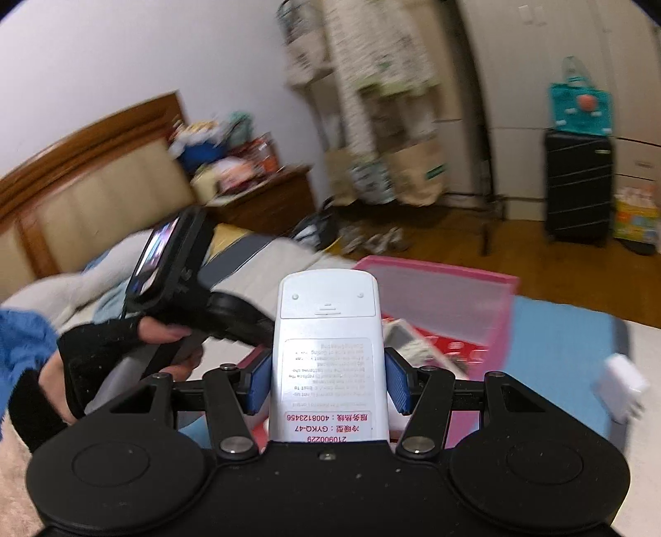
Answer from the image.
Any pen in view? no
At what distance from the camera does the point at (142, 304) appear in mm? 157 millimetres
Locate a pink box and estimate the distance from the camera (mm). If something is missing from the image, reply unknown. (476, 296), 317 millimetres
